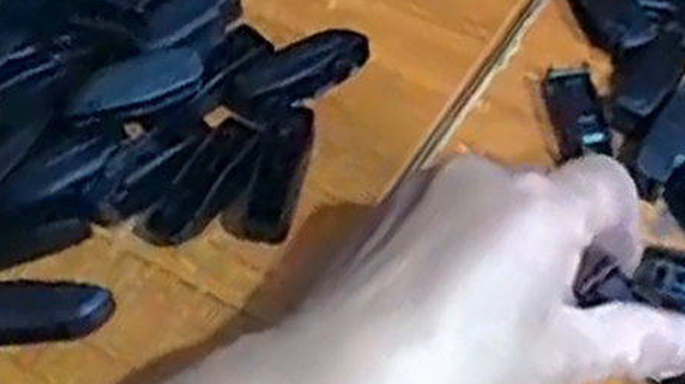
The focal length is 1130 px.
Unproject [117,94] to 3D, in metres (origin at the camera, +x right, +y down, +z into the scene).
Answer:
(-0.087, -0.038, 0.435)

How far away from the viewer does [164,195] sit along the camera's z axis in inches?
16.32

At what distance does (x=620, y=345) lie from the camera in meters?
0.34

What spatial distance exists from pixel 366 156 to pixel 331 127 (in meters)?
0.02

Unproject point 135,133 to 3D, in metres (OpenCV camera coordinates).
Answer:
(-0.079, -0.022, 0.428)

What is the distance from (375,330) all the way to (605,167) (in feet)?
0.30

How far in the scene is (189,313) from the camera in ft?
1.28

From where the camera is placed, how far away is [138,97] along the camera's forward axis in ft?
1.43

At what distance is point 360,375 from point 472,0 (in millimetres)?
221

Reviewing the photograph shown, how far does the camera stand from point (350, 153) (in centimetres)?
42.9

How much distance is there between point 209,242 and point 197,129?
0.05m

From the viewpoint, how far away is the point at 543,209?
1.040 feet

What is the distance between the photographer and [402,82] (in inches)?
17.91

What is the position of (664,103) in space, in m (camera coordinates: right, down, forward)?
(0.118, -0.032, 0.422)

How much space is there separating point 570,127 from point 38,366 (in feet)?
0.69

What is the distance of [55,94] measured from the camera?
434 mm

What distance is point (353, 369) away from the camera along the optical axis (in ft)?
1.00
